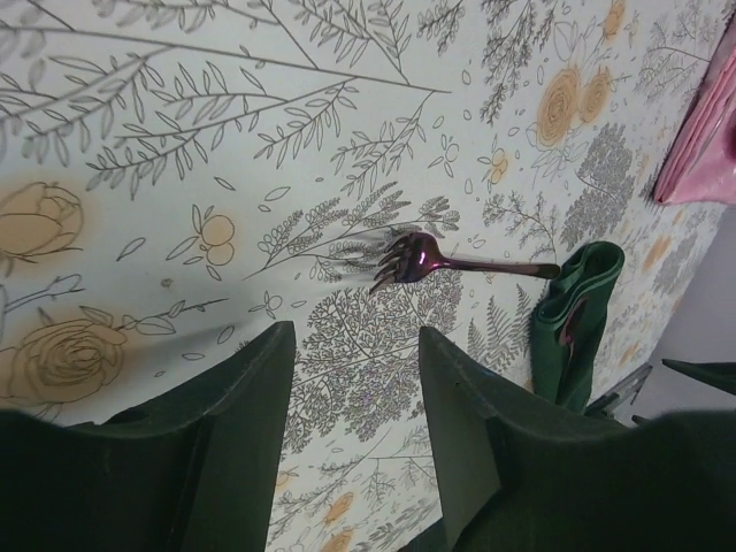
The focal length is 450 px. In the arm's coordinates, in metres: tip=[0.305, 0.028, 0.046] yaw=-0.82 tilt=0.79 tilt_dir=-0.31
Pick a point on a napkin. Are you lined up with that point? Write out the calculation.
Napkin: pixel (568, 321)
Where the gripper would land if lowered straight down: (303, 299)
Gap right in the picture ~ 0.222 m
Gap up in the picture ~ -0.103 m
Picture right, in the arm's axes = (cos(yaw), sin(yaw)) = (cos(-0.82), sin(-0.82)) = (0.682, -0.731)
Picture up, in the arm's axes = (-sin(yaw), cos(yaw)) = (0.731, 0.682)
Move = gap right * picture right + gap up * picture up = 0.222 * (0.682, -0.731) + (-0.103) * (0.731, 0.682) = (0.076, -0.233) m
Goal = tip + move = (0.305, 0.028) + (0.076, -0.233) = (0.381, -0.205) m
Length of the move = sqrt(0.076**2 + (-0.233)**2) = 0.245 m
Lined up (within 0.02 m)? 0.245 >= 0.02, so no
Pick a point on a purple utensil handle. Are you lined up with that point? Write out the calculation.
Purple utensil handle: pixel (541, 270)
Where the gripper would land if lowered straight down: (303, 299)
Gap right in the picture ~ 0.192 m
Gap up in the picture ~ -0.056 m (measured parallel to the ground, though from here the point appears above the landing spot)
Picture right, in the arm's axes = (cos(yaw), sin(yaw)) = (cos(-0.82), sin(-0.82)) = (0.682, -0.731)
Picture up, in the arm's axes = (-sin(yaw), cos(yaw)) = (0.731, 0.682)
Move = gap right * picture right + gap up * picture up = 0.192 * (0.682, -0.731) + (-0.056) * (0.731, 0.682) = (0.090, -0.179) m
Goal = tip + move = (0.305, 0.028) + (0.090, -0.179) = (0.395, -0.151) m
Length of the move = sqrt(0.090**2 + (-0.179)**2) = 0.200 m
Lined up (within 0.02 m)? 0.200 >= 0.02, so no
